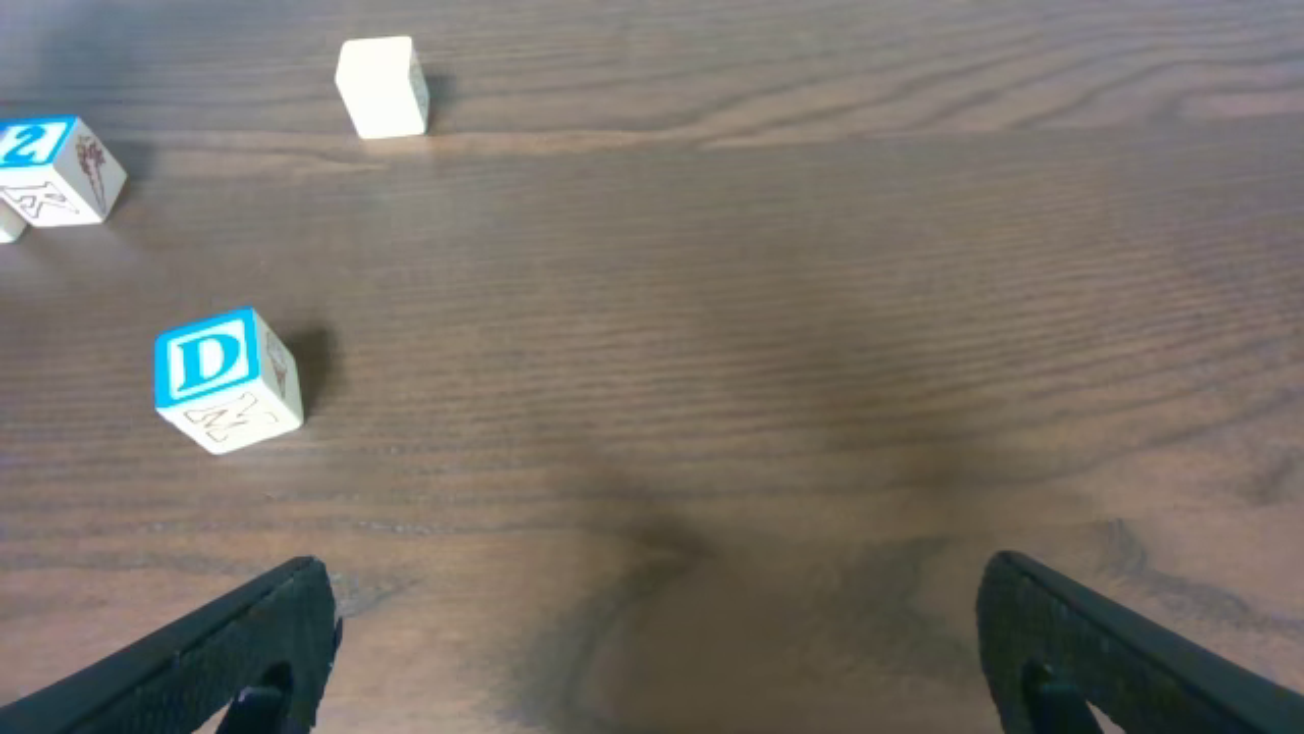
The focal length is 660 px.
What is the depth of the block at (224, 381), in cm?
20.8
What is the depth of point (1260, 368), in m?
0.228
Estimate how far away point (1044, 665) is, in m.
0.077
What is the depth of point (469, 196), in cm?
27.5
